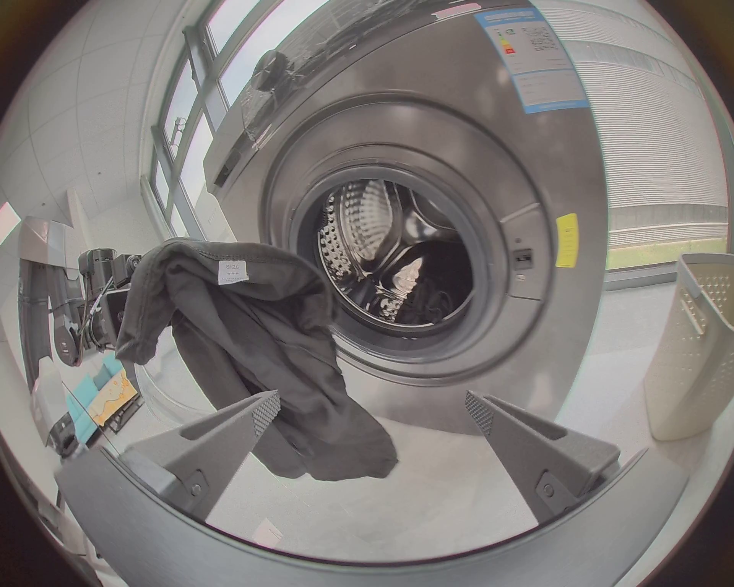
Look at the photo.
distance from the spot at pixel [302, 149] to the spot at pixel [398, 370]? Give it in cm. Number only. 40.0
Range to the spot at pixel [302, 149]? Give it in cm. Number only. 21.8
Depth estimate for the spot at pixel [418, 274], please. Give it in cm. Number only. 57.6
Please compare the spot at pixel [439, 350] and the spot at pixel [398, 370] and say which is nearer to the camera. spot at pixel [439, 350]
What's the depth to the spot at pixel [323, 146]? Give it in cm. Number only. 20.6
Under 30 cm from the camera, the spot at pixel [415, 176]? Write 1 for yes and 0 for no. 1
